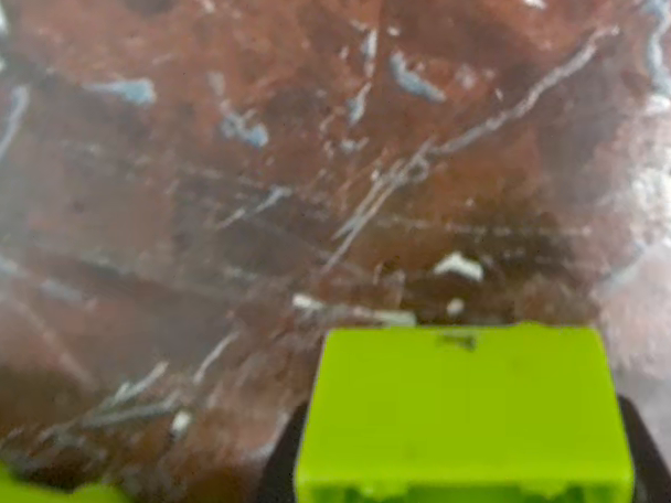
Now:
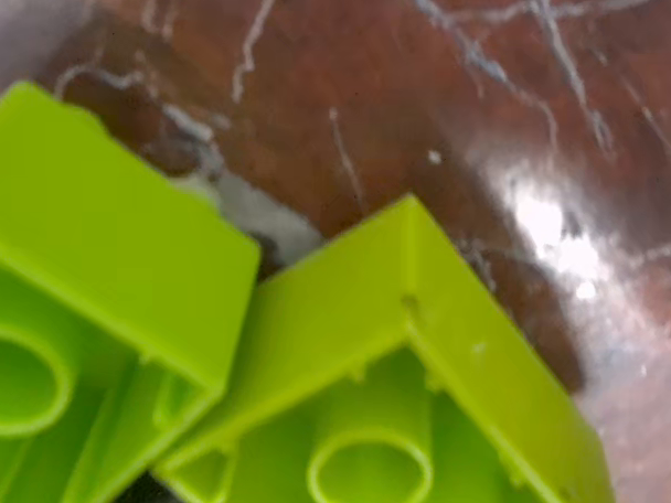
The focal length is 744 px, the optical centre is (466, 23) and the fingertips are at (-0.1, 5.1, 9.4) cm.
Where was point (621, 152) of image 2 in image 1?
[96, 298]
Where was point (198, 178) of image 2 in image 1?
out of view
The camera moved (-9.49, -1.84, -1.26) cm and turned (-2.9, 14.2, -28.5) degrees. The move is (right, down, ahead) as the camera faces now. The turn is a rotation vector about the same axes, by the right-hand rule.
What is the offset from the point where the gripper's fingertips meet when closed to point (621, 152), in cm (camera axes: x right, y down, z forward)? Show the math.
Same point in image 1: (96, 298)
Lens distortion: small
With the camera's turn undone = (96, 298) rotated by (2.9, -14.2, 28.5) degrees = (-261, 10)
Parallax in x = -261 - 621 = -882 px
Pixels from centre = -261 - 466 = -727 px
Depth = (focal length * move right - pixels from centre * move ahead) / parallax = (744 * (-9.49) - (-727) * (-1.26)) / (-882) = (-7060.56 - 916.02) / (-882) = -7976.58 / (-882) = 9.0 cm
Right of the camera = (x - centre x) * depth / focal length = (621 - 466) * 9.0 / 744 = 1.9 cm
Down from the camera = (y - centre y) * depth / focal length = (152 - 23) * 9.0 / 744 = 1.6 cm
Offset = (right, down, depth) - fingertips = (1.9, 1.6, 9.0) - (-0.1, 5.1, 9.4) = (2.0, -3.5, -0.4) cm
If I closed now, would that point be between the fingertips? no
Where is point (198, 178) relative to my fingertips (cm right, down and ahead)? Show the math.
Same point in image 1: out of view, so can't triangulate
Depth by eye: about 8.9 cm
Right of the camera: about -3.2 cm
Down from the camera: about 1.7 cm
Offset = (right, down, depth) - fingertips = (-3.2, 1.7, 8.9) - (-0.1, 5.1, 9.4) = (-3.1, -3.4, -0.5) cm
If I closed now, would that point be between the fingertips? no
